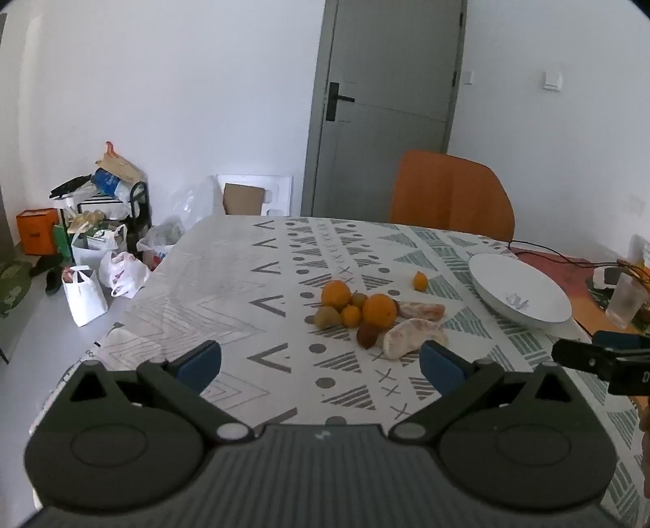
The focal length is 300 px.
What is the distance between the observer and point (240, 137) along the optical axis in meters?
1.600

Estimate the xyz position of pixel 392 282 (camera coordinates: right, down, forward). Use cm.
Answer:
(10.5, 1.7, 44.9)

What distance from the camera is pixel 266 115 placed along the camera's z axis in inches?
61.13

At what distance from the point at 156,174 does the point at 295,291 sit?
5.608 feet

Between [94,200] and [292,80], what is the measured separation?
1421 mm

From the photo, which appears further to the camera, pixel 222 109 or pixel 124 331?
pixel 222 109

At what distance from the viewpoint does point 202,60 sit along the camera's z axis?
4.341ft

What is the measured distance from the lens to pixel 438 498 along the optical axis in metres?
0.038

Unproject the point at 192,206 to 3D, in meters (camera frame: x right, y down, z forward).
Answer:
(-0.733, -0.366, 1.562)

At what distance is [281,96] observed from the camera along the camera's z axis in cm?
150.5

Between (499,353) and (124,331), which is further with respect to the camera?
(499,353)

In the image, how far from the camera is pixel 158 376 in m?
0.079

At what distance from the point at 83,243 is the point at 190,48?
4.223 feet

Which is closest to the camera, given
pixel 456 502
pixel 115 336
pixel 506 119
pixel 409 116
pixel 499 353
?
pixel 456 502

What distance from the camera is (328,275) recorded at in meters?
0.434

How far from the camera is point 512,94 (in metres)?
1.066

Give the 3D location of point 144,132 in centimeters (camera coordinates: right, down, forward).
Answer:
(-109.7, -85.6, 147.5)

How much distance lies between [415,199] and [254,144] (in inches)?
45.77

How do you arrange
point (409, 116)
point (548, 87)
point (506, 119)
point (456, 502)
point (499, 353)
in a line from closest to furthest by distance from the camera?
point (456, 502), point (499, 353), point (548, 87), point (506, 119), point (409, 116)

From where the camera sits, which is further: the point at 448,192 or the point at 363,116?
the point at 363,116

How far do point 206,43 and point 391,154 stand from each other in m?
1.323

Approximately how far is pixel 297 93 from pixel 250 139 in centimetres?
38.6

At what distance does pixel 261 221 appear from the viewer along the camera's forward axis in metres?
0.598
